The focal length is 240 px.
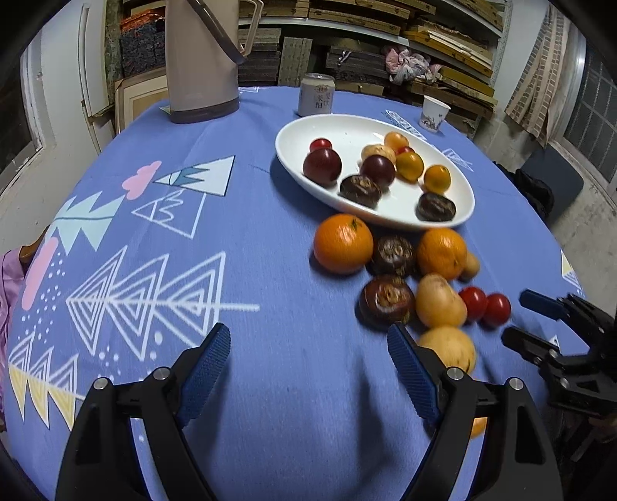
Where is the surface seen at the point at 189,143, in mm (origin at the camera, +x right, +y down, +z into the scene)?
(-187, -185, 302)

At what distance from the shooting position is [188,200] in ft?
0.730

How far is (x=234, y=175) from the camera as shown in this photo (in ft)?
0.834

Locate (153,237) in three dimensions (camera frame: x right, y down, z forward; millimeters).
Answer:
(-147, -23, 188)

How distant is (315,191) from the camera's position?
0.652ft

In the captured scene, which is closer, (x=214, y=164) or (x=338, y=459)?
(x=338, y=459)

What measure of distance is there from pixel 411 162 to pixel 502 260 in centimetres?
17.0

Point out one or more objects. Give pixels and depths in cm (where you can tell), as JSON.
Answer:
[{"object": "paper cup", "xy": [434, 114], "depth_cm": 43.4}, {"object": "white oval plate", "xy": [347, 127], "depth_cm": 33.3}, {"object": "drink can", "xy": [316, 94], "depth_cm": 34.8}, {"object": "beige thermos jug", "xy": [201, 58]}]

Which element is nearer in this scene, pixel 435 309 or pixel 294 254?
pixel 435 309

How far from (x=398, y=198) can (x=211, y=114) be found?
0.385 m

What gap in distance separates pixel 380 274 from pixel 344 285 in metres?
0.030

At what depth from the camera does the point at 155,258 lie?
6.89 inches

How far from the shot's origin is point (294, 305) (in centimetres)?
16.7

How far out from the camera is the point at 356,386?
13.5cm

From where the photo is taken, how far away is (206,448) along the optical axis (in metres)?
0.098

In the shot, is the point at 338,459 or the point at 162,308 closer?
the point at 338,459

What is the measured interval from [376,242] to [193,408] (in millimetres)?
181

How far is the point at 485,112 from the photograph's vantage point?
3.487 feet
